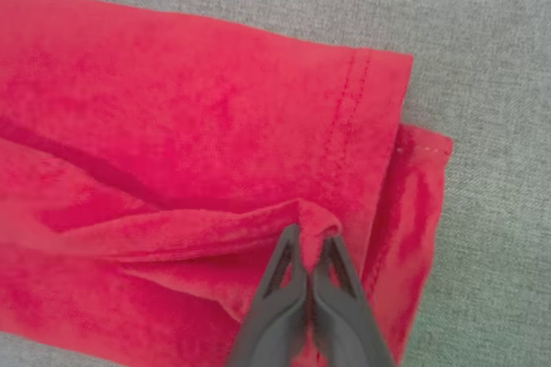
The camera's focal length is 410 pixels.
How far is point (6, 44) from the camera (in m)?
0.131
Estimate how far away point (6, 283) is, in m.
0.127
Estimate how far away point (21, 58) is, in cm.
13.0
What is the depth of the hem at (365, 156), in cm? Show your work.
Actual size ≈ 1.6 cm
Edges: (330, 148), (389, 162)
Size in pixels = √((389 − 330)² + (162 − 148)²) = 61 px
Depth = focal length × actual size ÷ size in pixels = 410 × 1.6 ÷ 61 = 10.8 cm
